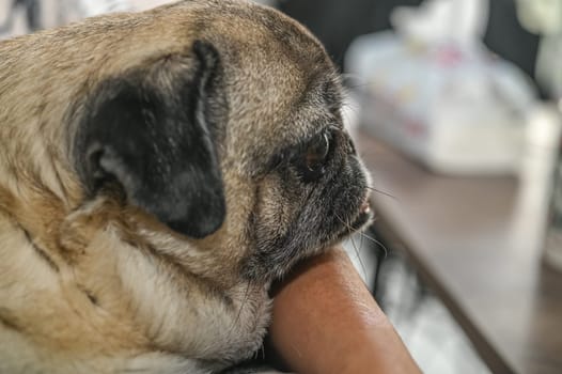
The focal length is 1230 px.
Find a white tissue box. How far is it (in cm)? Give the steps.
Location: (442, 105)
Opposite edges: (346, 60), (521, 141)
Size in the image = √((521 − 346)² + (141 − 60)²) = 193 px
Real size ≈ 20.0 cm
Distance from the camera = focal length × real size ÷ size in the image = 1230 × 20.0 ÷ 193 = 127.5 cm
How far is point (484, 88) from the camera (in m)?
1.277
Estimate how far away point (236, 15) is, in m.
0.789
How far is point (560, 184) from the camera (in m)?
0.982
